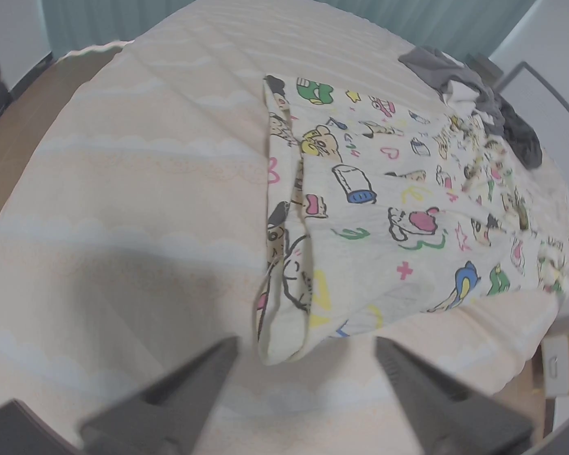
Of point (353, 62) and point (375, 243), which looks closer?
point (375, 243)

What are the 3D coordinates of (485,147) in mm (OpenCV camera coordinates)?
(429, -180, 317)

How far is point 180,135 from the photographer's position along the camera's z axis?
14.8 cm

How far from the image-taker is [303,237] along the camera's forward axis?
4.02 inches

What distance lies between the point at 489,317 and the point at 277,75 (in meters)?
0.33

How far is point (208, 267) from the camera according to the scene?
11.2cm

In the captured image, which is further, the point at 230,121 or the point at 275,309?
the point at 230,121

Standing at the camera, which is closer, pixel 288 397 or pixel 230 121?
pixel 288 397

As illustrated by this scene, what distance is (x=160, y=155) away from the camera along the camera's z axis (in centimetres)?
13.6

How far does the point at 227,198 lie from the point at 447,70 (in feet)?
2.12

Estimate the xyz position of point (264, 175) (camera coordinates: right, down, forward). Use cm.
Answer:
(-1.4, -3.6, 14.6)

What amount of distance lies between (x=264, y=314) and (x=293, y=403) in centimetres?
4.7

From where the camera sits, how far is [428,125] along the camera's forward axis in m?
0.25

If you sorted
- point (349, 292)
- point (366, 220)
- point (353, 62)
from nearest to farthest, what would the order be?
1. point (349, 292)
2. point (366, 220)
3. point (353, 62)

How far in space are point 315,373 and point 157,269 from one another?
0.324 ft

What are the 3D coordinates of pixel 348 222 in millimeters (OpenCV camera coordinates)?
(35, -3, 113)

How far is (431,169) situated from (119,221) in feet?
0.93

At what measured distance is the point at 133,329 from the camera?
0.287 feet

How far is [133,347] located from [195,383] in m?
0.04

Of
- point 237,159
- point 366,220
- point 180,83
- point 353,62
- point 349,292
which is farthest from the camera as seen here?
point 353,62

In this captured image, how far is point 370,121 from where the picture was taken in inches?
8.56

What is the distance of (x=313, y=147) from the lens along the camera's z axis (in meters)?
0.15

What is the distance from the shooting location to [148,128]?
0.14m
